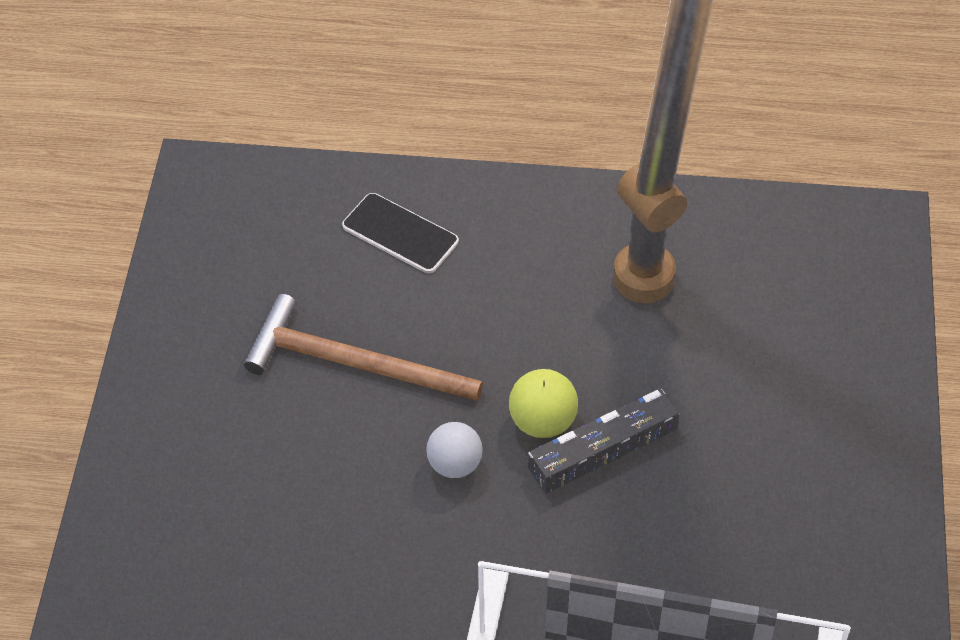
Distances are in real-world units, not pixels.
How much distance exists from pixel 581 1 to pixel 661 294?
1.47 meters

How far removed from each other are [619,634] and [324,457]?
449 mm

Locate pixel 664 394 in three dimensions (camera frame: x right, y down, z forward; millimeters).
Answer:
(224, 90, 2276)

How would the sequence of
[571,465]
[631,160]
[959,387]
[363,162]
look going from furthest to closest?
[631,160] → [959,387] → [363,162] → [571,465]

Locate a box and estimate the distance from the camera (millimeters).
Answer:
(603, 440), 2238 millimeters

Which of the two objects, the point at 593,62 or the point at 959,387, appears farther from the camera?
the point at 593,62

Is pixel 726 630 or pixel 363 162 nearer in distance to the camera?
pixel 726 630

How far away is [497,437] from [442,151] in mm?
1301

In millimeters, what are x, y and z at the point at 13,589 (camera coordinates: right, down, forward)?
(-738, 426, 2970)

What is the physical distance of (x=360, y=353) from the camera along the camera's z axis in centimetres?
233.1

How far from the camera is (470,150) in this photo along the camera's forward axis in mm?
3502

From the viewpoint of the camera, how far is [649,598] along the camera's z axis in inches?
77.49

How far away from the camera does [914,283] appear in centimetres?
241.7

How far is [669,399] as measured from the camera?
7.454 ft

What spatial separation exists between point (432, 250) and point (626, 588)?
2.110ft

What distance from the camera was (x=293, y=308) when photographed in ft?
7.83

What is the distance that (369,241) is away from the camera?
2.46 m

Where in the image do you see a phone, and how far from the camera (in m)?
[400,233], 2.465 m

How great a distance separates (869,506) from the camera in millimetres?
2224
